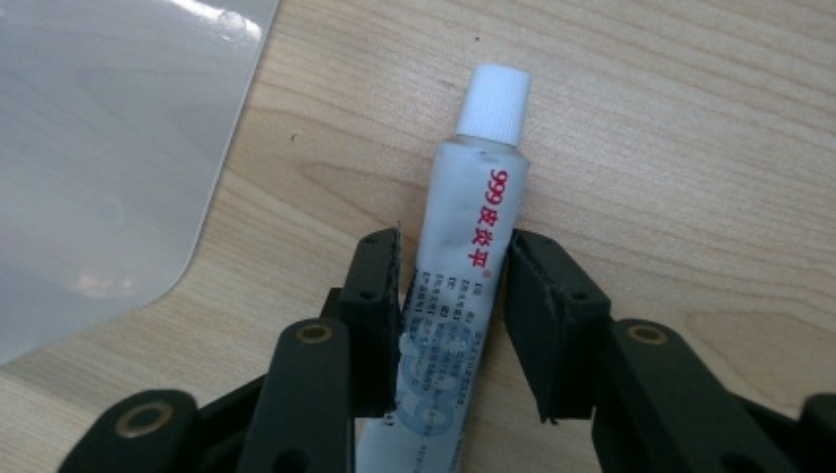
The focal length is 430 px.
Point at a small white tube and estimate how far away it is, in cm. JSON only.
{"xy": [411, 442], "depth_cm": 8.9}
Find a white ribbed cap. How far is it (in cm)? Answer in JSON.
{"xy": [491, 117], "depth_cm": 9.3}
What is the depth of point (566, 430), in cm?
11.6
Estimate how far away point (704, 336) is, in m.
0.11
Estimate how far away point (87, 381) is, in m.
0.13
